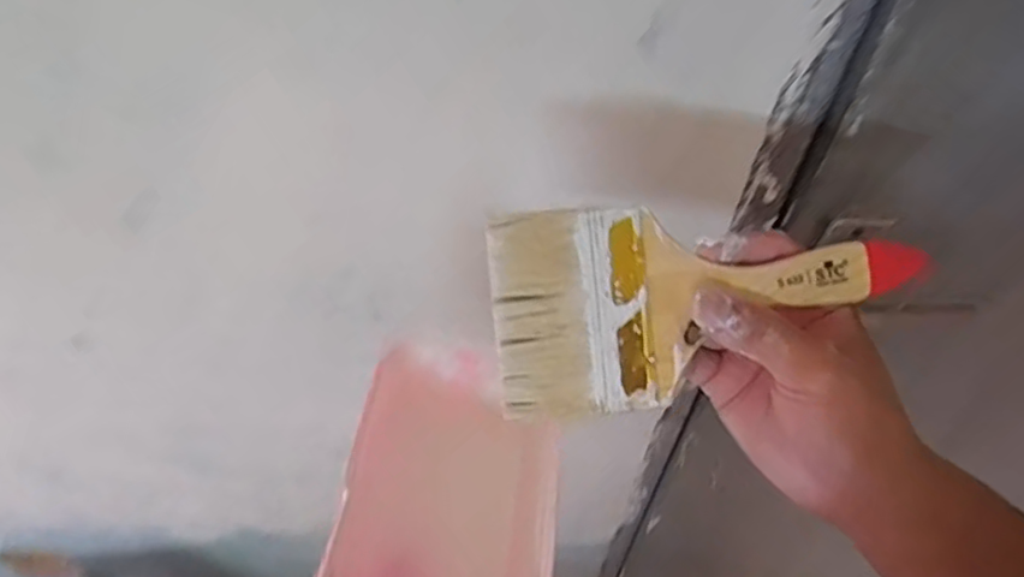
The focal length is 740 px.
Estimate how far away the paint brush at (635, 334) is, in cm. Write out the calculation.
Opposite edges: (491, 305), (925, 268)
Physical size parallel to the image plane ≈ 20.0 cm
Size in pixels = √((925 - 491)² + (305 - 268)²) = 436 px
Distance = focal length × physical size / size in pixels = 740 × 20.0 / 436 = 33.9 cm
